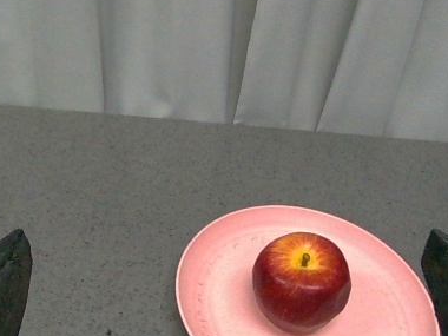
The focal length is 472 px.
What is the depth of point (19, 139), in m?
0.67
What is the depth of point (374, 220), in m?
0.55
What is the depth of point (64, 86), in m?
0.72
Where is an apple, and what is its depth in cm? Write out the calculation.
Location: (300, 279)
Edge pixels: (280, 238), (323, 324)
Span in pixels = sqrt((323 - 280)**2 + (324 - 238)**2) = 96 px
Physical span ~ 7.6 cm
Distance from the camera = focal length * physical span / span in pixels = 472 * 7.6 / 96 = 37.4 cm
